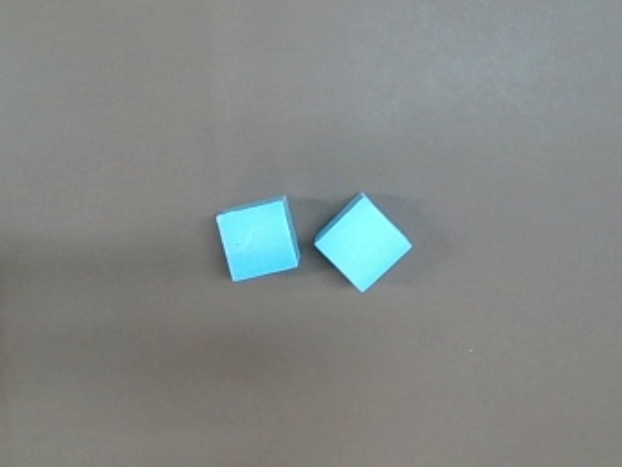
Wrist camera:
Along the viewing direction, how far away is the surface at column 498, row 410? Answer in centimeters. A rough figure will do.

68cm.

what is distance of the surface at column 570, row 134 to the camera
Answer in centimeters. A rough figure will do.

64cm.

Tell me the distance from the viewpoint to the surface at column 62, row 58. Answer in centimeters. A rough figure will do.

65cm.

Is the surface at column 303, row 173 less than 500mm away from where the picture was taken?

No.

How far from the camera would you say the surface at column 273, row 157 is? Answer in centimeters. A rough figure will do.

65cm.

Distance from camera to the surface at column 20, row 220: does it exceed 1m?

No.

